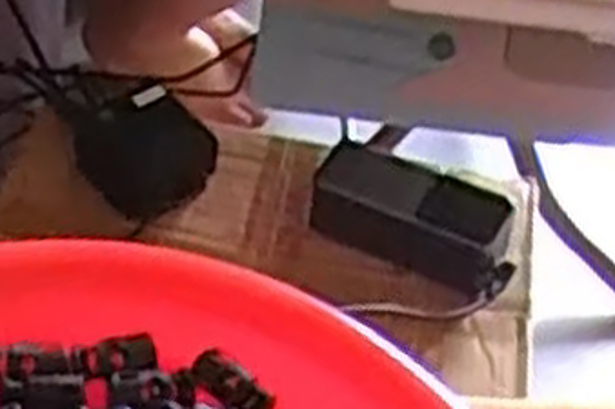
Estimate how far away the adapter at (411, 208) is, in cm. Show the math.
Opposite edges: (313, 176), (506, 253)
Actual size ≈ 14.3 cm
Size in the image = sqrt((506 - 313)^2 + (253 - 176)^2) = 208 px
Focal length ≈ 1370 px
Depth = focal length * actual size / size in the image = 1370 * 14.3 / 208 = 94.2 cm
